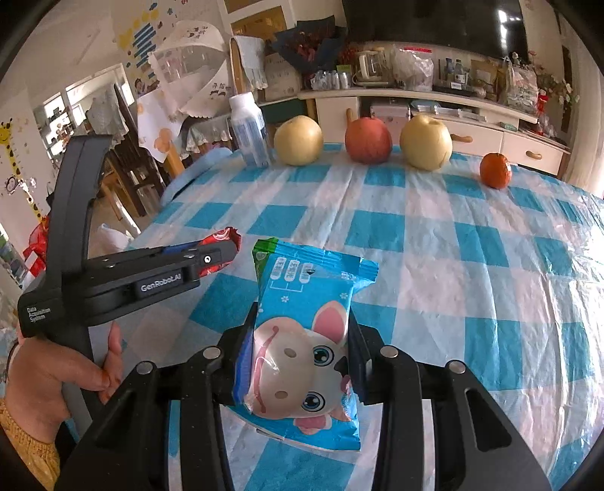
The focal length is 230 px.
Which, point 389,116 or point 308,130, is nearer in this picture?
point 308,130

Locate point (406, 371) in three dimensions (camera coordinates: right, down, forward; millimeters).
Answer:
(34, 40, 64)

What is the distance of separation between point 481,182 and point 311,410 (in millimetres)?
342

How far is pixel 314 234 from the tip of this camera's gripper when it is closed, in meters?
0.12

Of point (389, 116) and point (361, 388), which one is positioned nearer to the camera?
point (361, 388)

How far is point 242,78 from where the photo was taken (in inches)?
39.39

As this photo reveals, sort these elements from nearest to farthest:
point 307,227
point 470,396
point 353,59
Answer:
point 470,396, point 307,227, point 353,59

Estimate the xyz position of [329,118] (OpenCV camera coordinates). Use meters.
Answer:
(0.148, -0.749, 1.174)

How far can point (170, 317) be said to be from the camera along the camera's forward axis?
0.19 m

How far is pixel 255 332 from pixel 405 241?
0.535ft

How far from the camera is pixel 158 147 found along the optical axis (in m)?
1.04

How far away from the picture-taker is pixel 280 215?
26.5 cm

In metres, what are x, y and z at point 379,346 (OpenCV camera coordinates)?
(0.030, 0.038, 0.083)

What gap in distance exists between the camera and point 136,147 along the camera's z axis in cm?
100.3

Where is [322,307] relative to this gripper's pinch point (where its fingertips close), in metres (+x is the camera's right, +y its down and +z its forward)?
(0.007, -0.010, -0.023)

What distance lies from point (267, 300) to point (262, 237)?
0.467ft

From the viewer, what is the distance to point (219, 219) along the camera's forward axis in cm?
28.6

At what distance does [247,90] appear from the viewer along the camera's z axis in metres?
1.10

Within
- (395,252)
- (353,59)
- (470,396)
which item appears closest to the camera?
(470,396)

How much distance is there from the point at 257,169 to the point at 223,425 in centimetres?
36.9

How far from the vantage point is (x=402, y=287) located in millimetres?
169

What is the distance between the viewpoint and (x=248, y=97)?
0.30 metres

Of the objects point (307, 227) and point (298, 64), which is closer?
point (307, 227)

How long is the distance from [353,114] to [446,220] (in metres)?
1.15

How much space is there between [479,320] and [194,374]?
0.18 metres

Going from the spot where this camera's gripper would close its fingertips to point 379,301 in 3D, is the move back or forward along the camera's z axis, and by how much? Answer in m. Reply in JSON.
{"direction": "forward", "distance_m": 0.036}

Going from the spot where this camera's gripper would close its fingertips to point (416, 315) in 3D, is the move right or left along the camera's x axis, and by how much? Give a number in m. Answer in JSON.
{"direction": "right", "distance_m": 0.080}
